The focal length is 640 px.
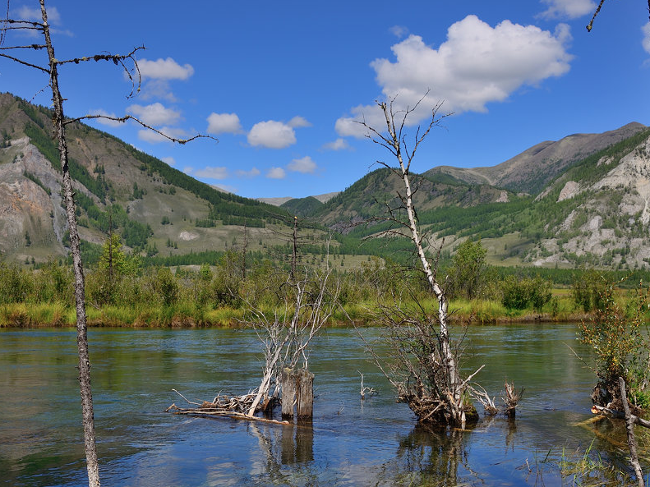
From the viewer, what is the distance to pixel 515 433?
13967 mm

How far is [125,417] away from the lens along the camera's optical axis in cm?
1629

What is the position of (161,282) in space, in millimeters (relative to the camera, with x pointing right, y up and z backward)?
(-11350, -2698, -44807)

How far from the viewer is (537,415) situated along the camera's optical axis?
51.7 feet

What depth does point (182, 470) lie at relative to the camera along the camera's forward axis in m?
11.5

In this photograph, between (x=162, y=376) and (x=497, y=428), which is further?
(x=162, y=376)

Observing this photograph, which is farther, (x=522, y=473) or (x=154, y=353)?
(x=154, y=353)

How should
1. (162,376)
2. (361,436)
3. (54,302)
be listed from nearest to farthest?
(361,436), (162,376), (54,302)

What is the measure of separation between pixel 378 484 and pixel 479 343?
905 inches

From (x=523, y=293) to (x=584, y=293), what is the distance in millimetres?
4530

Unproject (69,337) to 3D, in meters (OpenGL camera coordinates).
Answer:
(-14.20, -5.22, -35.96)

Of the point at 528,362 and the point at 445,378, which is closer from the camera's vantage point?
the point at 445,378

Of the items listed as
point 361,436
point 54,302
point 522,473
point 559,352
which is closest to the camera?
point 522,473

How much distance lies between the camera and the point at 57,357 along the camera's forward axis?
27101 mm

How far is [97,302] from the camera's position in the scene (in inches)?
1779

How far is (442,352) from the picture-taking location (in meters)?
13.7

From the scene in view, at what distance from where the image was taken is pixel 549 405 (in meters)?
17.2

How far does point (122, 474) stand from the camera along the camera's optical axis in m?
11.4

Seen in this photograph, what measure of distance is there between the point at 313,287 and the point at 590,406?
85.1ft

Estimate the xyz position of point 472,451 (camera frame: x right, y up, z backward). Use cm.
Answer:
(289, -409, -1255)

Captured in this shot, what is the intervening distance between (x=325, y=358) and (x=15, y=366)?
12.3 meters

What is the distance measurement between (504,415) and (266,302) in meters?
31.3

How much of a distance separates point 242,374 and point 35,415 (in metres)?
7.55
